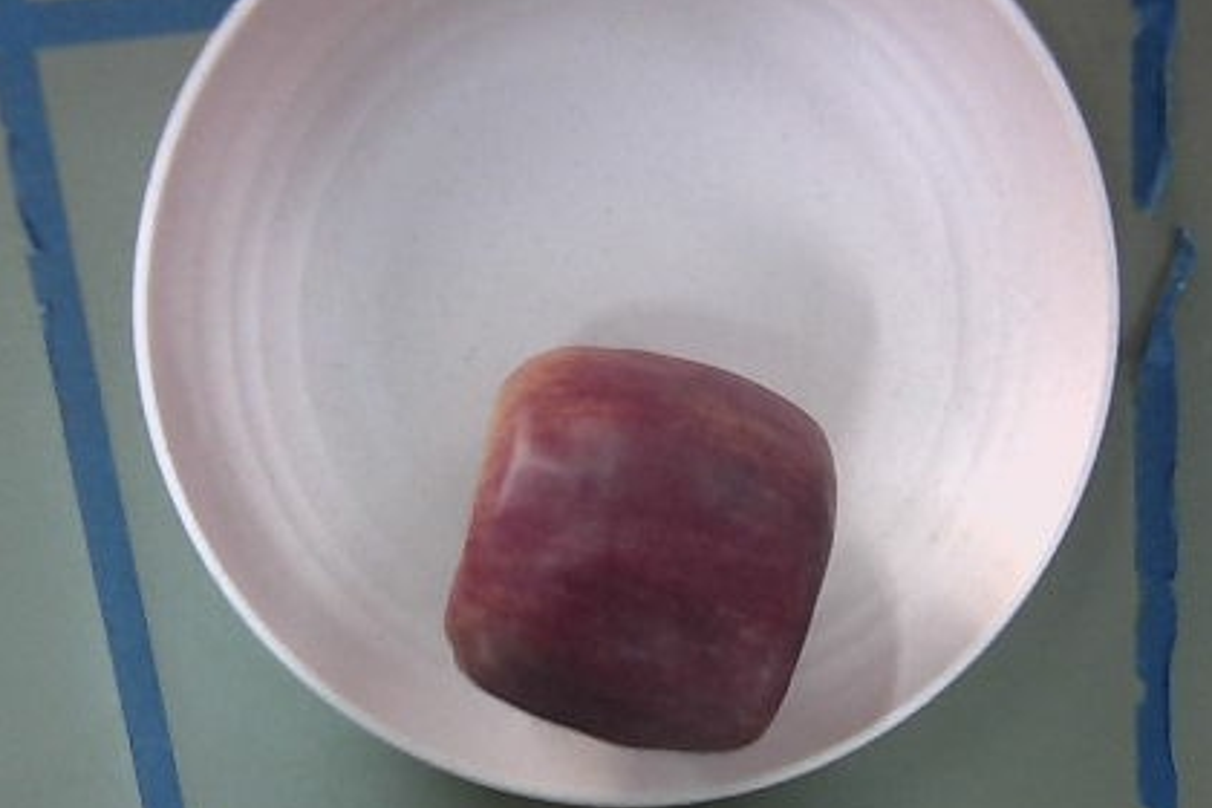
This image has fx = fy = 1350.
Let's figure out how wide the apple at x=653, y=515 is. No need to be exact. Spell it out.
Sixty-one millimetres
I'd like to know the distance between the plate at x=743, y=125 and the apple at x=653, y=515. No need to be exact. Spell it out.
Ninety-nine millimetres
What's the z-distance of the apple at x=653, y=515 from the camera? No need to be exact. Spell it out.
Two hundred twenty-eight millimetres
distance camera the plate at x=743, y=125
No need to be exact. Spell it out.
Two hundred eighty millimetres
